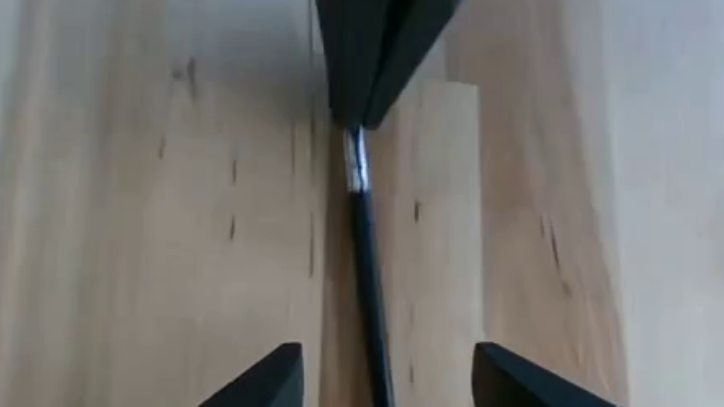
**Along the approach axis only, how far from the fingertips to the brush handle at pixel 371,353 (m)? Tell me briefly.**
0.021 m from the fingertips.

